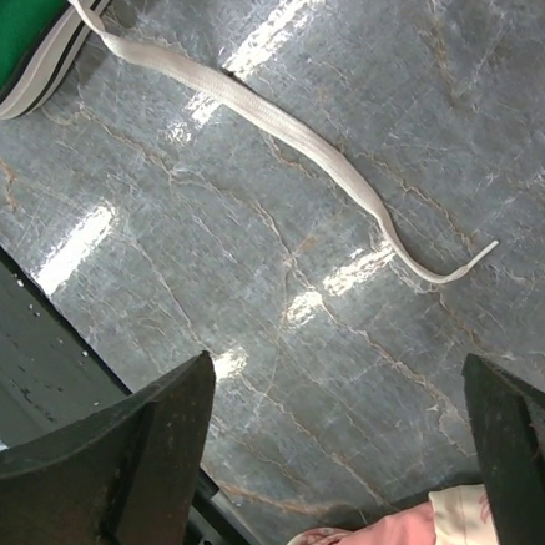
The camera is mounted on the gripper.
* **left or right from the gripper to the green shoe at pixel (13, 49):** left
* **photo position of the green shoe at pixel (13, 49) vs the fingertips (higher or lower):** higher
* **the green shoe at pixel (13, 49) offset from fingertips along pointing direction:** 11.9 cm
